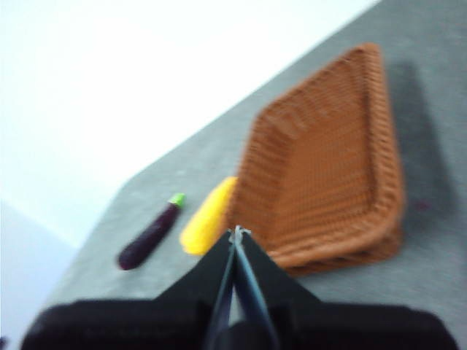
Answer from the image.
Given that the yellow corn won't move, must the wicker basket at (318,195) go left or right to reach it? -> left
fingertips short of the wicker basket at (318,195) after moving the gripper 40 centimetres forward? -> no
